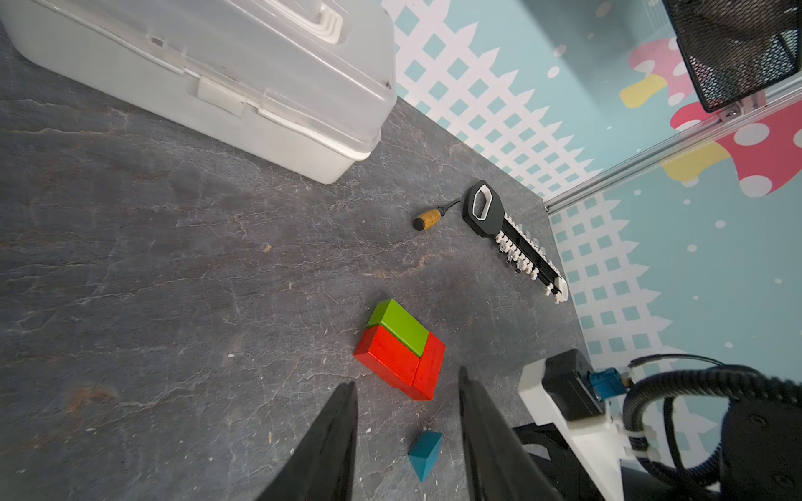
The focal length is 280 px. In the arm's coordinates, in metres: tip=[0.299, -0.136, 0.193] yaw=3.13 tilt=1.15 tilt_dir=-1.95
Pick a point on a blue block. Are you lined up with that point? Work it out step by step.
Blue block: at (424, 453)
Where the gripper would land, going straight down: (258, 416)
Offset right in the image ≈ 0.161 m
Offset up in the image ≈ -0.027 m
Image right, in the arm's axes = (cos(yaw), sin(yaw)) = (cos(3.13), sin(3.13)) = (-1.000, 0.012)
Image up, in the arm's axes = (-sin(yaw), cos(yaw)) = (-0.012, -1.000)
Move = offset right × image right + offset up × image up = 0.161 × (-1.000, 0.012) + (-0.027) × (-0.012, -1.000) = (-0.161, 0.029) m
Target = tip + move = (0.299, -0.136) + (-0.161, 0.029) = (0.138, -0.107) m
Distance to move = √((-0.161)² + 0.029²) = 0.164 m
Lined up (within 0.02 m)? 0.164 ≥ 0.02, so no
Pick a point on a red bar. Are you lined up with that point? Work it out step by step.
Red bar: at (382, 353)
Where the gripper would land, going straight down: (258, 416)
Offset right in the image ≈ 0.092 m
Offset up in the image ≈ 0.050 m
Image right, in the arm's axes = (cos(yaw), sin(yaw)) = (cos(3.13), sin(3.13)) = (-1.000, 0.012)
Image up, in the arm's axes = (-sin(yaw), cos(yaw)) = (-0.012, -1.000)
Move = offset right × image right + offset up × image up = 0.092 × (-1.000, 0.012) + 0.050 × (-0.012, -1.000) = (-0.093, -0.049) m
Target = tip + move = (0.299, -0.136) + (-0.093, -0.049) = (0.206, -0.185) m
Distance to move = √((-0.093)² + (-0.049)²) = 0.105 m
Lined up (within 0.02 m)? 0.105 ≥ 0.02, so no
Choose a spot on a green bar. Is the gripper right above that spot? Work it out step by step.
Green bar: at (391, 315)
Where the gripper would land, going straight down: (258, 416)
Offset right in the image ≈ 0.099 m
Offset up in the image ≈ 0.086 m
Image right, in the arm's axes = (cos(yaw), sin(yaw)) = (cos(3.13), sin(3.13)) = (-1.000, 0.012)
Image up, in the arm's axes = (-sin(yaw), cos(yaw)) = (-0.012, -1.000)
Move = offset right × image right + offset up × image up = 0.099 × (-1.000, 0.012) + 0.086 × (-0.012, -1.000) = (-0.100, -0.085) m
Target = tip + move = (0.299, -0.136) + (-0.100, -0.085) = (0.199, -0.221) m
Distance to move = √((-0.100)² + (-0.085)²) = 0.131 m
Lined up (within 0.02 m)? 0.131 ≥ 0.02, so no
